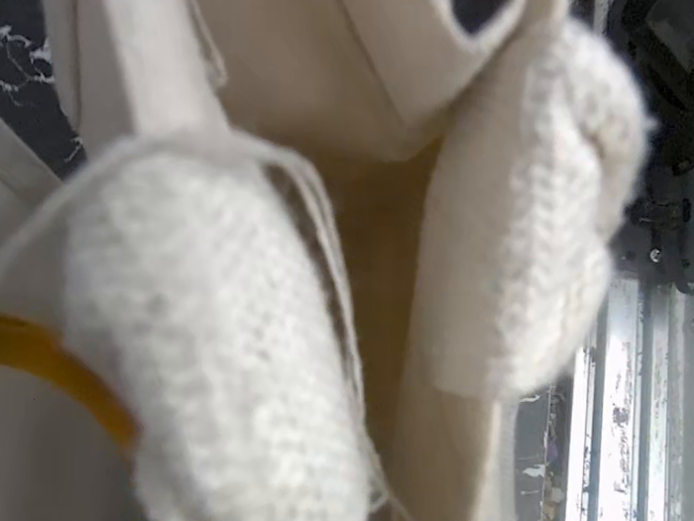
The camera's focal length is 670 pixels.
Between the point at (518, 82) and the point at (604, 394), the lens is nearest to the point at (518, 82).
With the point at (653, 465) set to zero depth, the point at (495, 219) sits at -30.2 centimetres.
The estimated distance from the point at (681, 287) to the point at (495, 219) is 38.7 centimetres.
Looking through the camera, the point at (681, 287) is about 40.2 centimetres away.
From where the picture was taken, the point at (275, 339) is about 6.5 centimetres away.
